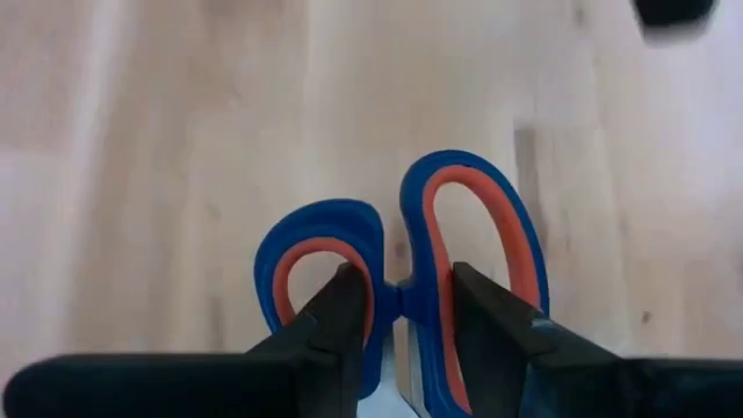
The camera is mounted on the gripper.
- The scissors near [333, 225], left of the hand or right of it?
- Left.
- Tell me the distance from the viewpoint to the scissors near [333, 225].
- About 98 millimeters.
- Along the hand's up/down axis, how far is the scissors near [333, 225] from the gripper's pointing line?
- Up by 17 millimeters.
